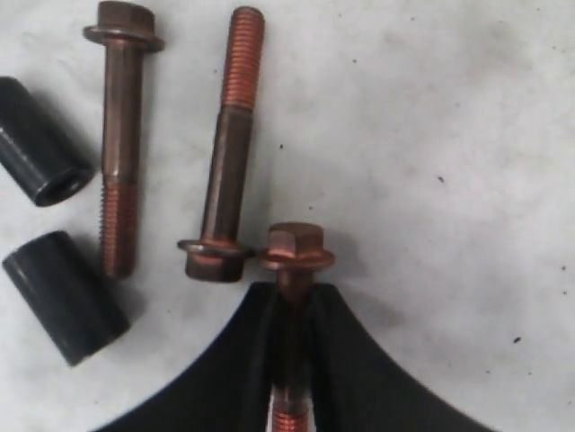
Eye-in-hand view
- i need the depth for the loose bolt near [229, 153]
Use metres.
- About 0.117 m.
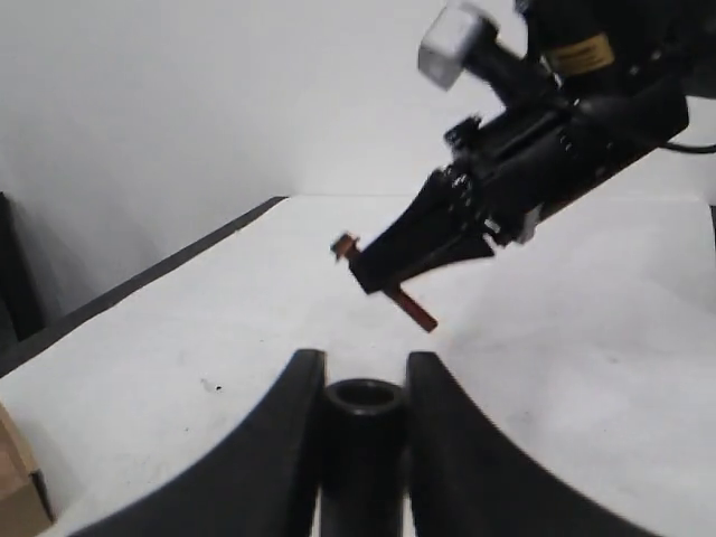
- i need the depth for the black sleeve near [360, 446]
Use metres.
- About 0.102 m.
